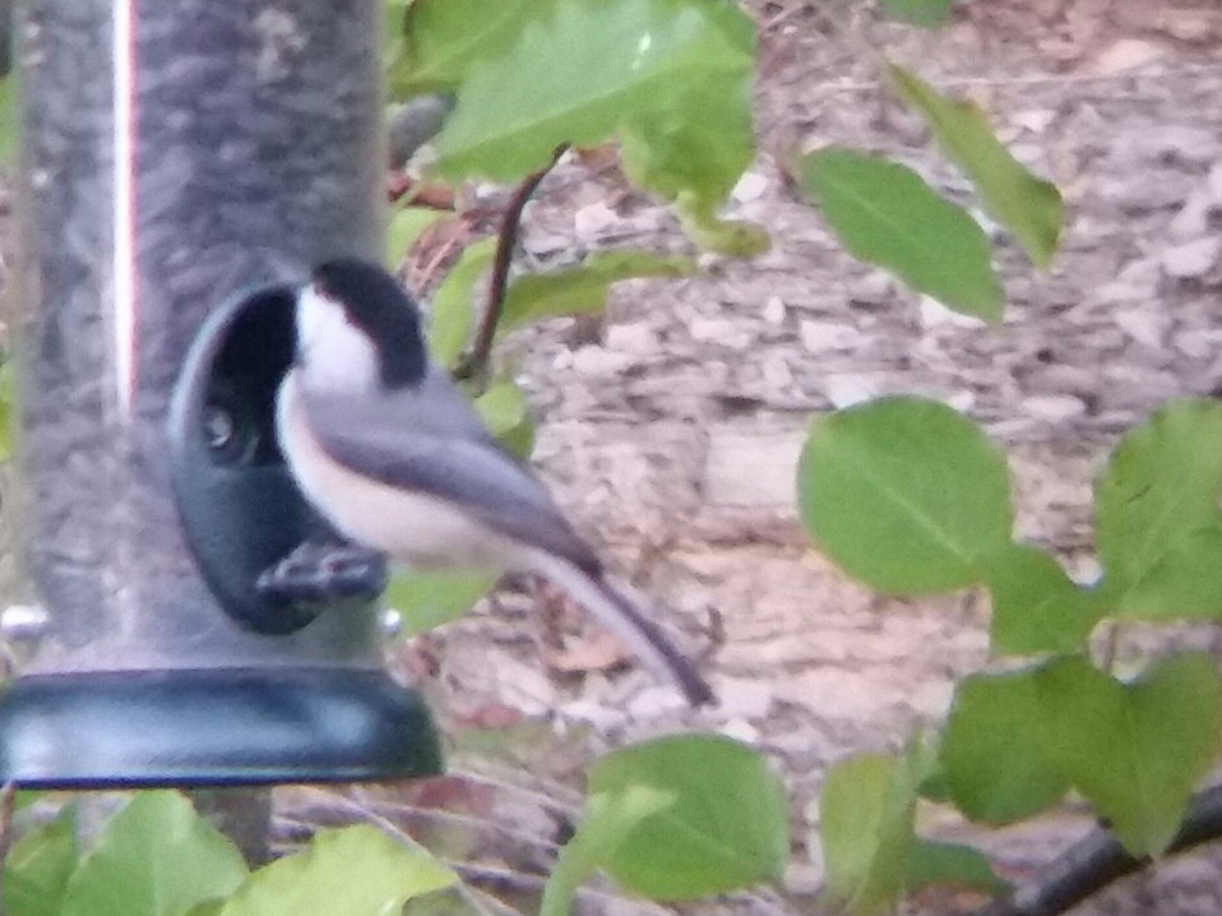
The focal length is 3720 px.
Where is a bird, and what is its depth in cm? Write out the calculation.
Pixel: (426, 459)
Endpoints: (295, 328), (699, 704)
Apparent size = √((699 − 295)² + (704 − 328)²) = 552 px
True size ≈ 13.6 cm
Depth = focal length × true size / apparent size = 3720 × 13.6 / 552 = 91.7 cm
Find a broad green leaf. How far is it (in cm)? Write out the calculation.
Pixel: (615, 92)
Endpoints: (452, 114), (749, 77)
Apparent size = √((749 − 452)² + (114 − 77)²) = 299 px
True size ≈ 6.1 cm
Depth = focal length × true size / apparent size = 3720 × 6.1 / 299 = 75.9 cm
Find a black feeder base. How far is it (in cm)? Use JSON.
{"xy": [202, 731], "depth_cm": 84.8}
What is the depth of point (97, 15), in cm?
94.2
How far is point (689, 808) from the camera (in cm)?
78.4
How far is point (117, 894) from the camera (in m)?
0.706
